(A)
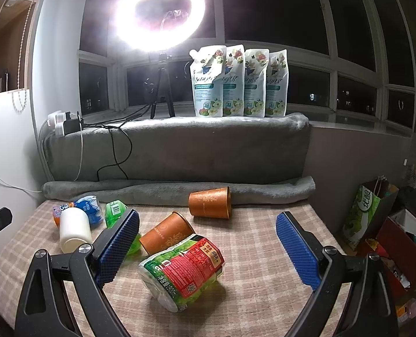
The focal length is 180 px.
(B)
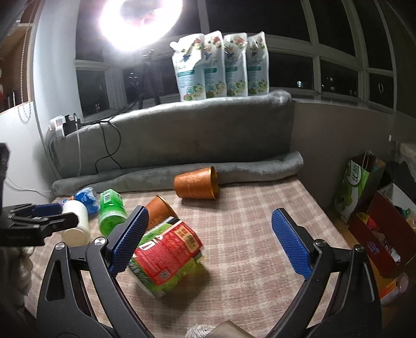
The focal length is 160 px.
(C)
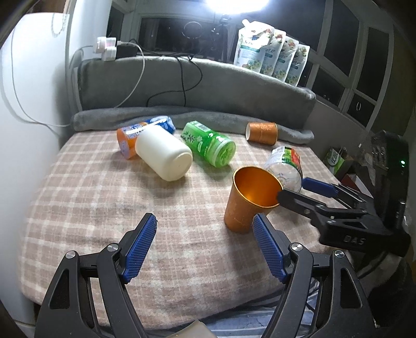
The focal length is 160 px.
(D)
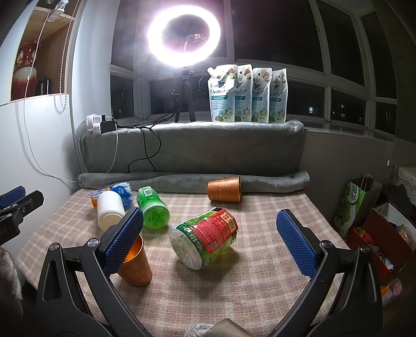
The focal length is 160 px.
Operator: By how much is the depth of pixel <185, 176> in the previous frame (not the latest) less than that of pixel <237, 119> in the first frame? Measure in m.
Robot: 0.108
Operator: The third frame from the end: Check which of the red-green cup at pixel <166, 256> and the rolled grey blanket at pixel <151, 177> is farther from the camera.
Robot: rolled grey blanket
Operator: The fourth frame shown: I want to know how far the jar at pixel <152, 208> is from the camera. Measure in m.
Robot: 0.306
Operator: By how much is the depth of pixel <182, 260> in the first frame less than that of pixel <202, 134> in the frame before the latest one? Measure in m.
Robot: 0.133
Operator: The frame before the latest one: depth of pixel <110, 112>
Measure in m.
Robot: 0.357
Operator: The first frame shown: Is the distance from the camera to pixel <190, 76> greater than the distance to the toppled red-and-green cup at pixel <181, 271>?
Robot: Yep
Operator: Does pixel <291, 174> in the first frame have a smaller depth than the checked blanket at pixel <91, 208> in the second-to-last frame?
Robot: Nope
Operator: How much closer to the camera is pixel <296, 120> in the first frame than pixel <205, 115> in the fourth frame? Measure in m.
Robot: 0.782
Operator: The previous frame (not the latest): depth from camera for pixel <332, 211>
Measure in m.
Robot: 0.098
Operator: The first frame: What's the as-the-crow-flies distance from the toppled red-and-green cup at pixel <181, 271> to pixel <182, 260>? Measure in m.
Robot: 0.016
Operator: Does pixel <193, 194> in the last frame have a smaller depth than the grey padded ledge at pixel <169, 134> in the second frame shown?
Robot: Nope
